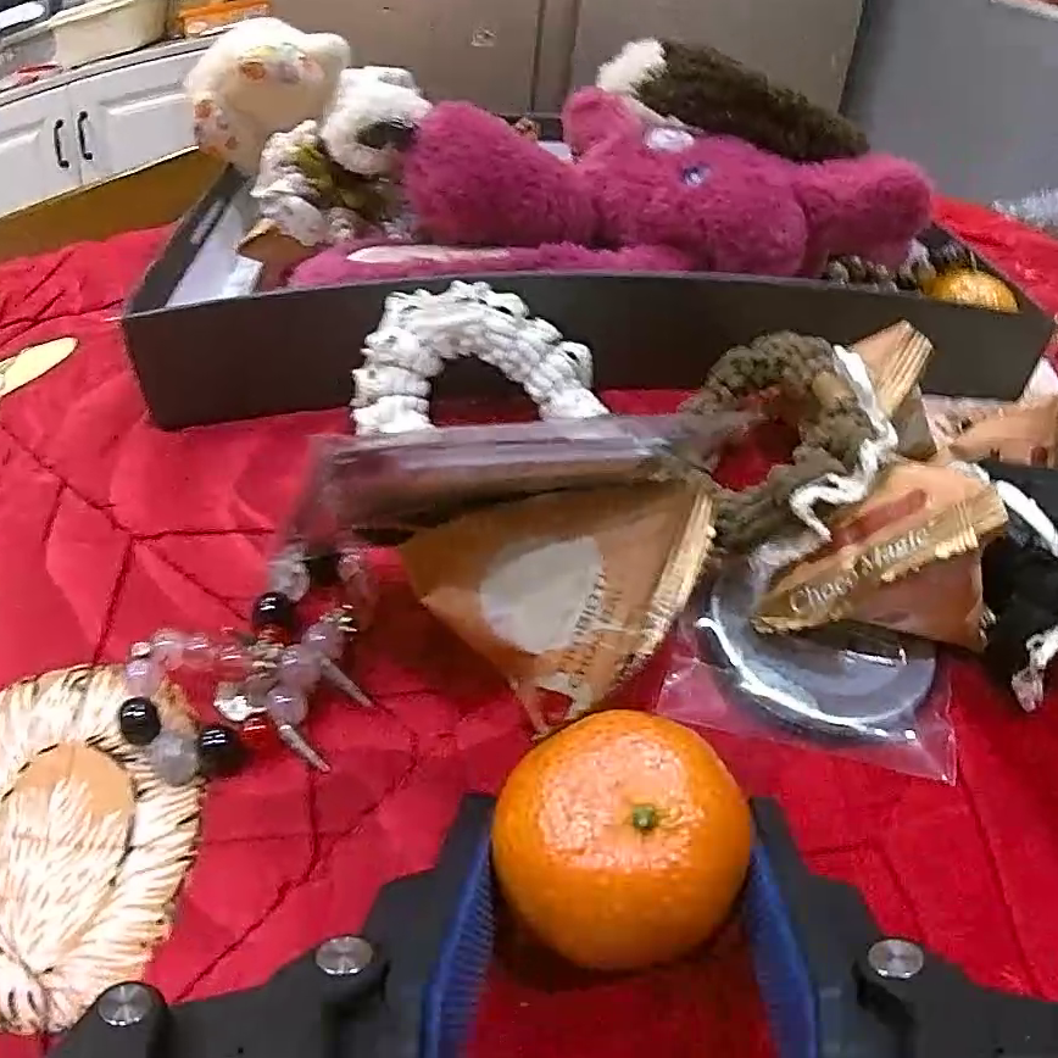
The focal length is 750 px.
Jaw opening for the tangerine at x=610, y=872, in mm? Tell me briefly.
Something like 36 millimetres.
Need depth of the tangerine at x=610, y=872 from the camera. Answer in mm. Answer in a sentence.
The camera is 92 millimetres from the tangerine at x=610, y=872.
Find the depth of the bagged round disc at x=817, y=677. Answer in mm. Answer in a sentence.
Its depth is about 154 millimetres.
